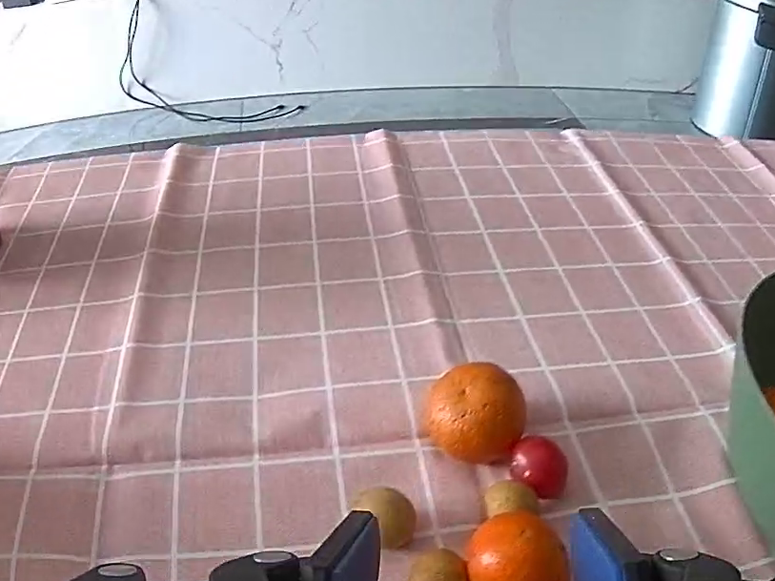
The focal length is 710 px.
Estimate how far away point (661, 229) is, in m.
0.508
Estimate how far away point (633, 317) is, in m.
0.426
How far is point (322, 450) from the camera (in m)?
0.327
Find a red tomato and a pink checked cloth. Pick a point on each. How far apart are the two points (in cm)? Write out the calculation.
Red tomato: at (537, 462), depth ≈ 30.8 cm
Pink checked cloth: at (197, 345), depth ≈ 37.2 cm
Offset across the image ≈ 18.7 cm
Depth offset = 37.2 - 30.8 = 6.4 cm
Total distance = √(offset across the image² + depth offset²) = √(18.7² + 6.4²) = 19.8 cm
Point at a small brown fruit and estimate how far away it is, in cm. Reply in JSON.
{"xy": [436, 578], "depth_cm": 26.1}
